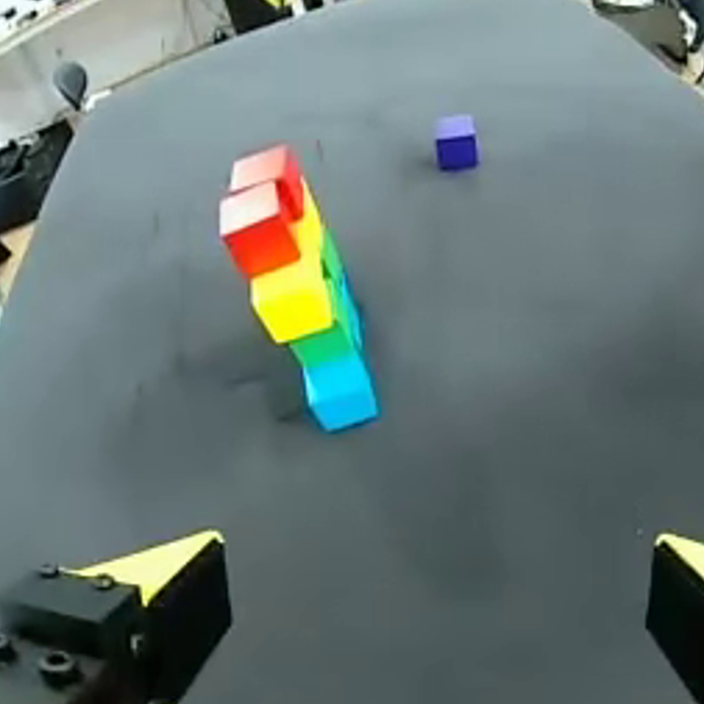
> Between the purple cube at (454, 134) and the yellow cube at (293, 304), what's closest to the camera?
the yellow cube
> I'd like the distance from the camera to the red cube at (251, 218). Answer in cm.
about 25.6 cm
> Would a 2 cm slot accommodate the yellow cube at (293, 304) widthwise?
nope
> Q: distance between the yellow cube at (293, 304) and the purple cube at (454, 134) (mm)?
about 221 mm
